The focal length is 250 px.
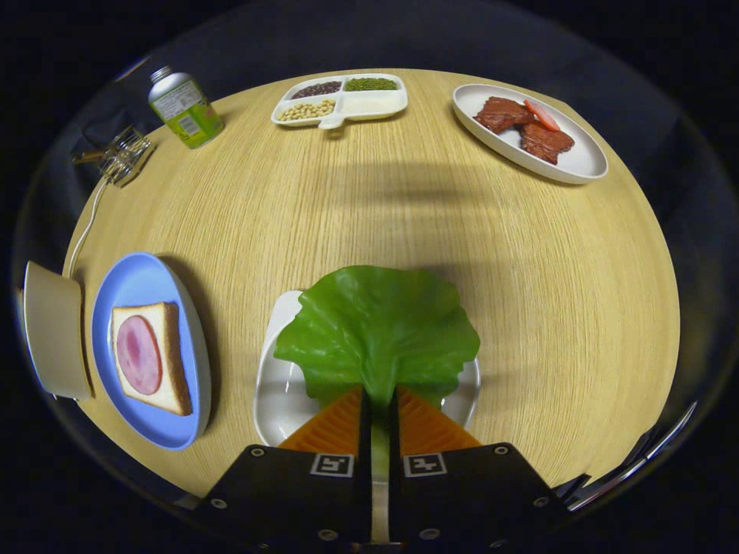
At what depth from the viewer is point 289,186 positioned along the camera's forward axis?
0.203 m

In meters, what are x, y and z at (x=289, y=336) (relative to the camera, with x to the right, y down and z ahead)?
(-0.049, 0.041, 0.144)

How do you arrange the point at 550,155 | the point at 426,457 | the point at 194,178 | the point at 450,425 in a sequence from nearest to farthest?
the point at 426,457
the point at 450,425
the point at 550,155
the point at 194,178

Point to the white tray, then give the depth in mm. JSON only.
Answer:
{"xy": [274, 385], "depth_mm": 147}

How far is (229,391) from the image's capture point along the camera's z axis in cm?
15.5

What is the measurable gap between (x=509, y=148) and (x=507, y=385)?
0.705ft

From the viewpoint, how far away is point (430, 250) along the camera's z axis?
6.86 inches

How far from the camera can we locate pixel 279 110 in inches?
9.01

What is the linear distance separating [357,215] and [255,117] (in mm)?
259

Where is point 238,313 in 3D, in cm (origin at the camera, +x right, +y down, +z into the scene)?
(-10.0, 3.1, 17.2)

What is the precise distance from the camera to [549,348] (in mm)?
145

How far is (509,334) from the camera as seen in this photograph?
152mm

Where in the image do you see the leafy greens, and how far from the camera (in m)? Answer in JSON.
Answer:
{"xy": [379, 326], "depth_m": 0.137}

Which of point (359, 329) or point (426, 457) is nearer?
point (426, 457)

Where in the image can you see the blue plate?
(140,281)

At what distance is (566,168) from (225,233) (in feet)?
1.121

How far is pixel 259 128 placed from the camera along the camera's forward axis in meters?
0.240

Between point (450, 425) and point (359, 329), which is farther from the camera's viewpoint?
point (359, 329)

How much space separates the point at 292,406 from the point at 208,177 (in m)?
0.277

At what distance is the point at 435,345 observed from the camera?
0.134 m
